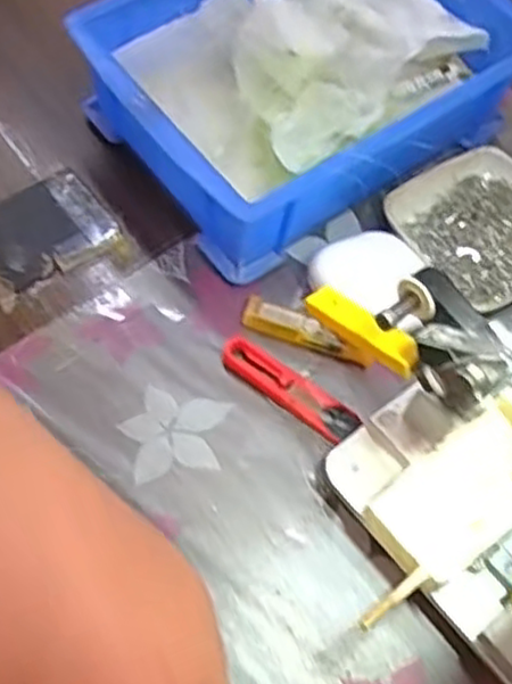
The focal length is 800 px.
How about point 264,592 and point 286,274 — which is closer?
point 264,592

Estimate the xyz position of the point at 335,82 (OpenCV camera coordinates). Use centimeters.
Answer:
(4.8, -15.9, 50.8)

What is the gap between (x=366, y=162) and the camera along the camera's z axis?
1.502ft

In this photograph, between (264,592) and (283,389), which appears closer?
(264,592)

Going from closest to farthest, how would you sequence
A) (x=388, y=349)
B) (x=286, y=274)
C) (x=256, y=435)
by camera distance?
(x=388, y=349)
(x=256, y=435)
(x=286, y=274)

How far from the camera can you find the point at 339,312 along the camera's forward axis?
381 mm

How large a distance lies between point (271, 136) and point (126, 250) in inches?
4.33

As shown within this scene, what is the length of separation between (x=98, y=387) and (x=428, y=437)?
181 millimetres

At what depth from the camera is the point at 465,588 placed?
0.387 meters

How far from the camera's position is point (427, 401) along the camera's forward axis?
0.399 metres

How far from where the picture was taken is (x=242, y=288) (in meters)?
0.481

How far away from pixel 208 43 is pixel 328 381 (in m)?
0.240

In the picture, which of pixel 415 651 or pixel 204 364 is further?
pixel 204 364

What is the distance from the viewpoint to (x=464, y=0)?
0.537 m

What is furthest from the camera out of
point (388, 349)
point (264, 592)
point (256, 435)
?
point (256, 435)

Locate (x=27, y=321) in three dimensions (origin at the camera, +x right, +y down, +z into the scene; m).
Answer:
(-0.134, -0.012, 0.462)

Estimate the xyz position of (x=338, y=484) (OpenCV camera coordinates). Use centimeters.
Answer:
(4.2, 7.4, 41.1)

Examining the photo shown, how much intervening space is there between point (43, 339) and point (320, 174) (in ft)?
0.591

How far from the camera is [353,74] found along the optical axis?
1.670 feet

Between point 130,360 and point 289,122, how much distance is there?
0.563 feet

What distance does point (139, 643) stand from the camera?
7.56 inches

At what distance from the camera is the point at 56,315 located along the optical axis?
0.462 meters

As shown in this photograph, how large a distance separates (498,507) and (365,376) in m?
0.103
